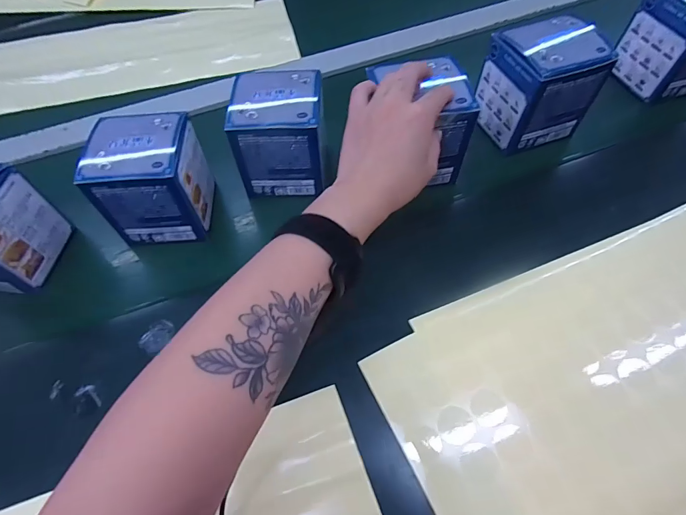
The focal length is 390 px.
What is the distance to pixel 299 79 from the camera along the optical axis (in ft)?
1.158

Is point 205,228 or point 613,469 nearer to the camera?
point 613,469

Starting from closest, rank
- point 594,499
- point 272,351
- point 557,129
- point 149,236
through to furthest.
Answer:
point 272,351 → point 594,499 → point 149,236 → point 557,129

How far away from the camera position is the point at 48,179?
1.136 ft

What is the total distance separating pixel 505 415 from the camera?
10.94 inches

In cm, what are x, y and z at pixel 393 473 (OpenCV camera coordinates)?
(3.3, 14.7, 26.5)

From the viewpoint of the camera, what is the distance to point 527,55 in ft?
1.185

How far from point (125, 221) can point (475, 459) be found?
0.344 meters

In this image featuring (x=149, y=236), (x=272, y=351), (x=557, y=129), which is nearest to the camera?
(x=272, y=351)

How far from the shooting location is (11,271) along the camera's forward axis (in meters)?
0.313

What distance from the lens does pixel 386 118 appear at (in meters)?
0.283

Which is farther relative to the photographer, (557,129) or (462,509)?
(557,129)

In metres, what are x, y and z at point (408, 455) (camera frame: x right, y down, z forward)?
(0.044, 0.137, 0.270)

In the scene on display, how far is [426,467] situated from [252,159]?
290 mm

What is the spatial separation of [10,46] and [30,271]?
1.411 feet

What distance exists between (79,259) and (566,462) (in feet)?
1.521

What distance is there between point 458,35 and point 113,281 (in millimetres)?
542

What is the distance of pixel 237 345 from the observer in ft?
0.550

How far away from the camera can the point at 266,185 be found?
38.5 cm

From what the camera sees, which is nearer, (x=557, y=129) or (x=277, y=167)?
(x=277, y=167)

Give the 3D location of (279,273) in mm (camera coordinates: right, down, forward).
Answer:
(-35, 9, 204)

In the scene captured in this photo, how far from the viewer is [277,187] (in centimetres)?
38.9

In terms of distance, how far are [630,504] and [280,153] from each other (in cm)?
35.8
